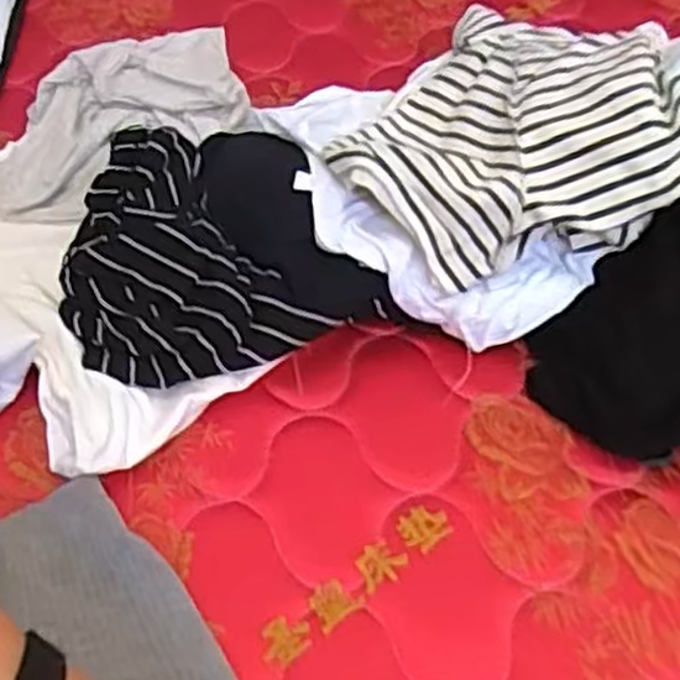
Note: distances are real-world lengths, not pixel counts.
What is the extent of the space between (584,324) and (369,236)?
0.157m

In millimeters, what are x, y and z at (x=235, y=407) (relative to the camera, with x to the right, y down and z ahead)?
(-73, 45, 638)

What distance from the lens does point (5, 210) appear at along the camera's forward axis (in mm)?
695

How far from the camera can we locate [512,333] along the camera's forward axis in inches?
26.33

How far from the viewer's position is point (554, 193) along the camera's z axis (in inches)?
24.99

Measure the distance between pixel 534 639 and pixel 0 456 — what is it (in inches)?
13.55

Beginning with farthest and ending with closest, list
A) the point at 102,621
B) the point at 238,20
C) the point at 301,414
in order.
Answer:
1. the point at 238,20
2. the point at 301,414
3. the point at 102,621

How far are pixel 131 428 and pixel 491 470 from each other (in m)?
0.234

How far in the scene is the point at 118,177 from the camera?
2.203 feet

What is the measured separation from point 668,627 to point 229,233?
36.2 cm

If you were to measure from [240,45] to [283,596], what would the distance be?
561 mm

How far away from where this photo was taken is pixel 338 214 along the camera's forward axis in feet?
2.163

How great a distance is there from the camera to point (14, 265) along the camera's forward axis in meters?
0.680

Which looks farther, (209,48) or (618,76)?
(209,48)

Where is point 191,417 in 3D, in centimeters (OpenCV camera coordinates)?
(-10.1, 5.1, 61.8)

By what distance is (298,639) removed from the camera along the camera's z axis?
551 millimetres

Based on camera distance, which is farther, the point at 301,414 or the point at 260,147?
the point at 260,147

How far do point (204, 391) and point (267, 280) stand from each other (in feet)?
0.299

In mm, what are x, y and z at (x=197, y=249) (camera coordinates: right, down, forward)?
(-101, -64, 637)

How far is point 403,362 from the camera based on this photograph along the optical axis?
679mm

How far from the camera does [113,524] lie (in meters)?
0.557

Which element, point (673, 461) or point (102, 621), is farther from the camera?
point (673, 461)

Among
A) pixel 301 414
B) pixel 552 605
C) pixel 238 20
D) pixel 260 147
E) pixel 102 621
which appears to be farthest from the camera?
pixel 238 20
